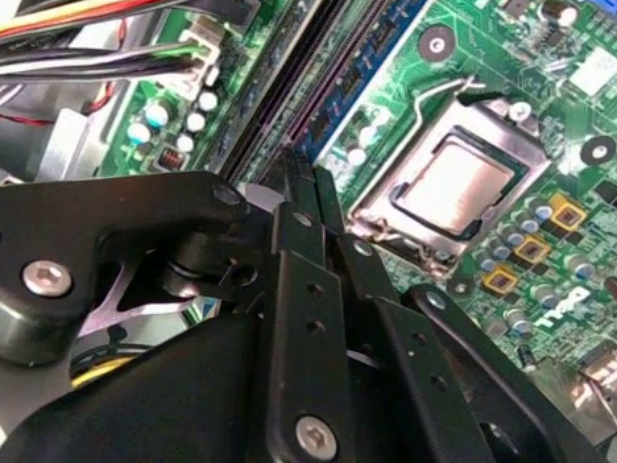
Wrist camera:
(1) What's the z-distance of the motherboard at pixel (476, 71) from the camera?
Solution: 17.4 cm
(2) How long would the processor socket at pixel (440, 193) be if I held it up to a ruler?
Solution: 6.5 cm
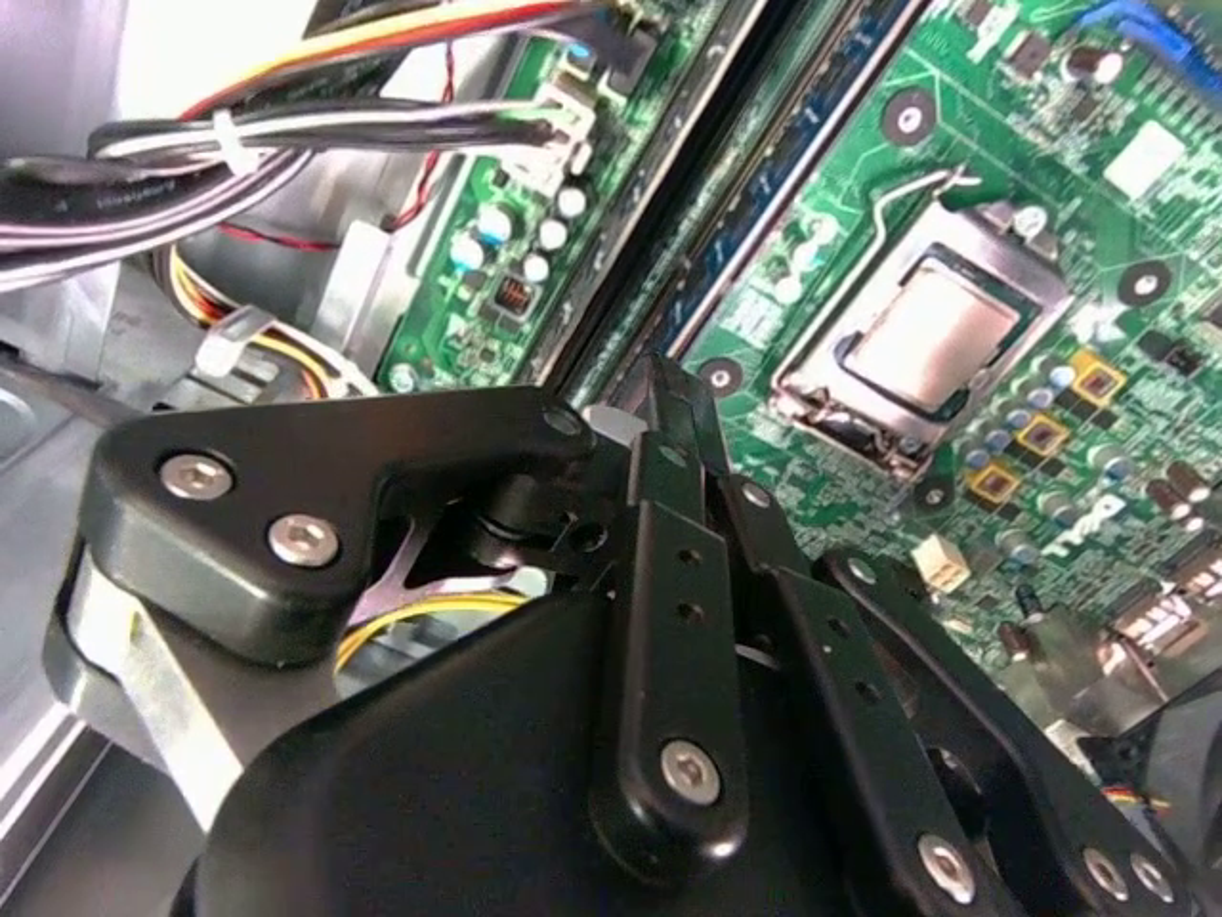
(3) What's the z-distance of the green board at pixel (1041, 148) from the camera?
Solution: 16.8 cm
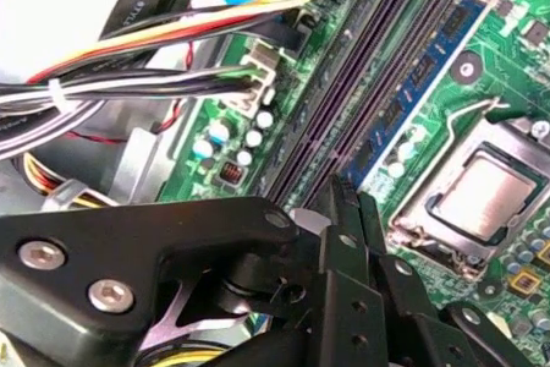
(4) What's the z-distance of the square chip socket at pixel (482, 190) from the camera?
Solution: 19.8 cm
